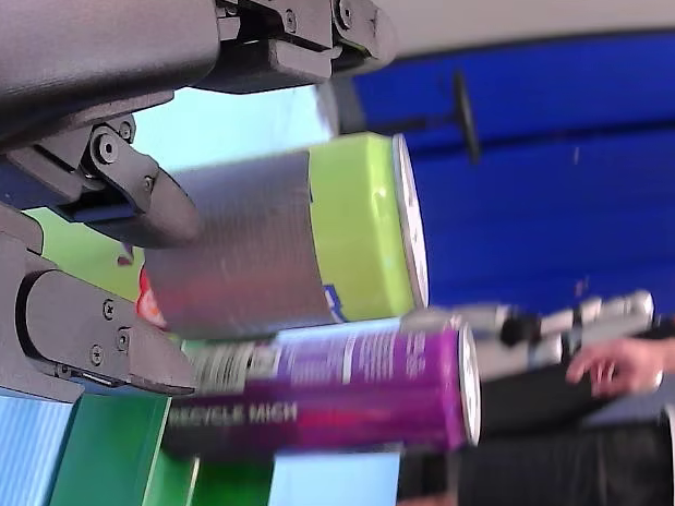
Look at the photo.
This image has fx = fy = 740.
Question: Is the surface at <532, 388> nearer than 3 ft to the camera or not? Return JSON.
Answer: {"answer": false}

Question: The surface at <492, 164> — depth, in feet? Return JSON.
Answer: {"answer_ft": 9.0}

Question: Can you tell how far the surface at <414, 394> is from the camera, in feet? Return JSON.
Answer: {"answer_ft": 1.0}

Question: From the viewpoint of this shot, is the surface at <557, 247> under 22 ft away? Return JSON.
Answer: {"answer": true}

Question: What is the distance between the surface at <532, 388> and the surface at <492, 164>, measured point to point, in feet? Return JSON.
Answer: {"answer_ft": 5.3}

Question: What's the z-distance of the surface at <305, 264> from the camera, in feet? Return JSON.
Answer: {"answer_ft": 0.7}

Question: The surface at <508, 166> or the surface at <300, 483>: which one is nearer the camera? Return JSON.
Answer: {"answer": "surface at <300, 483>"}

Question: Let me check the distance from the surface at <300, 483> to the surface at <305, 264>. (Unit: feet) Return JSON.
Answer: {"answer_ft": 1.1}

